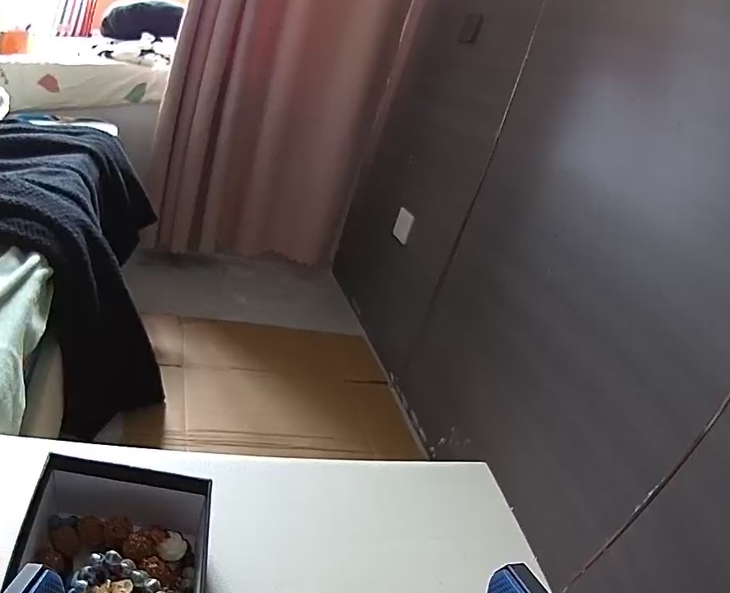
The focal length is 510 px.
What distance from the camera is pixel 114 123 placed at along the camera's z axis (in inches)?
55.76

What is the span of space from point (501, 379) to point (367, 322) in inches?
26.29

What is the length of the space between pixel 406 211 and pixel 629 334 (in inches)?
33.02

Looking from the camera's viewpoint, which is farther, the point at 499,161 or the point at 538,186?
the point at 499,161

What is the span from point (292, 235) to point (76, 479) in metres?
1.520

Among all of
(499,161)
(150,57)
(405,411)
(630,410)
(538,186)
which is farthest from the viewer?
(150,57)

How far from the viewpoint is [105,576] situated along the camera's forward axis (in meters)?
0.222

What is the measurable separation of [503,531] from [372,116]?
4.811 ft

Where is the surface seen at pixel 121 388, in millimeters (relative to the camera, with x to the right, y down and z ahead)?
(-474, 167, 895)

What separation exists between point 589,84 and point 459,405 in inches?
29.06

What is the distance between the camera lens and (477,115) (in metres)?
1.182

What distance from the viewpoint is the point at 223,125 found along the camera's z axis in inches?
57.34

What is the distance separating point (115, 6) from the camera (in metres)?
1.477

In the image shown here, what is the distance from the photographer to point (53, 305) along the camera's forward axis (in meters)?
0.636

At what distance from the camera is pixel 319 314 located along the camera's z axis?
160.3cm

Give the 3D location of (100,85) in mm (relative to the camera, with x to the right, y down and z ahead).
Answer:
(-787, -732, 1376)

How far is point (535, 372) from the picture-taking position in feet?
2.944

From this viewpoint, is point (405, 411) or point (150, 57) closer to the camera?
point (405, 411)

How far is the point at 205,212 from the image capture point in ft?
5.152

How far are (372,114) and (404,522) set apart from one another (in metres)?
1.470

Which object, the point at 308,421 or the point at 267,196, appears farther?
the point at 267,196

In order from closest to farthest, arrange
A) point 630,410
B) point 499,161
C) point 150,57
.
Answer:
point 630,410, point 499,161, point 150,57

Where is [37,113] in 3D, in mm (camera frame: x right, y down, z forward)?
(-967, -645, 1286)
